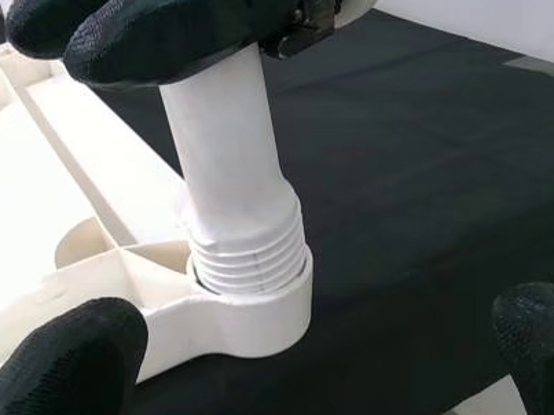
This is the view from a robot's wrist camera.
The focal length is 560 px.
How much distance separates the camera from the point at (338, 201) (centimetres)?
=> Around 40.5 centimetres.
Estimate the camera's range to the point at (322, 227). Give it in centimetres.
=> Close to 37.6 centimetres.
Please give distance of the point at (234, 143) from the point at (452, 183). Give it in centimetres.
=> Around 24.2 centimetres.
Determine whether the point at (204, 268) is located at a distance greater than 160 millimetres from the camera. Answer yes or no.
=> yes
